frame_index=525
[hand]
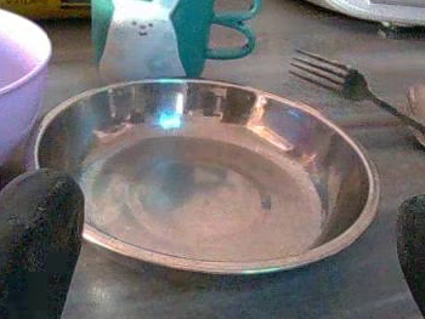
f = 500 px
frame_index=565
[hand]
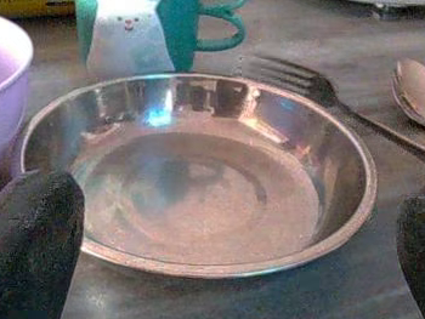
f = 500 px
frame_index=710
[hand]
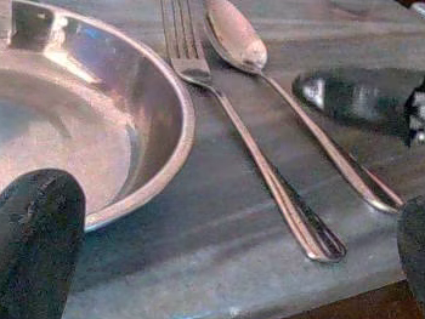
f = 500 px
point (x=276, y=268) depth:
19.2 centimeters.
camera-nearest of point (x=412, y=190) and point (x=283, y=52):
Point (x=412, y=190).
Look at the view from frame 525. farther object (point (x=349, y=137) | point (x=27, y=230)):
Point (x=349, y=137).
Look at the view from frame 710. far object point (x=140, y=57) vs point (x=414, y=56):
Point (x=414, y=56).
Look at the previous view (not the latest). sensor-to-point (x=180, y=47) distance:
30.3 centimeters.
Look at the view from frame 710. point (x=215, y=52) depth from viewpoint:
32.7 centimeters.
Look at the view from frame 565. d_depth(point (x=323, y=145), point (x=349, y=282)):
5.4 centimeters.
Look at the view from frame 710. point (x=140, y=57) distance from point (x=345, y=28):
27.5 centimeters.
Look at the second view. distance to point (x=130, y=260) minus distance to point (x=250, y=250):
-4.9 centimeters.
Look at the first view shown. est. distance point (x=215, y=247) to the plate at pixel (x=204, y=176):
5.2 centimeters.
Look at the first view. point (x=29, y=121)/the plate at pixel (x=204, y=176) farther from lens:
The plate at pixel (x=204, y=176).
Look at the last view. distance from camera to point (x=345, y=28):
44.7 centimeters.
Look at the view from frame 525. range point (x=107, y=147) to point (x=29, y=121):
4.9 centimeters.
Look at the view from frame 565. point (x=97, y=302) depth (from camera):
18.0 centimeters.
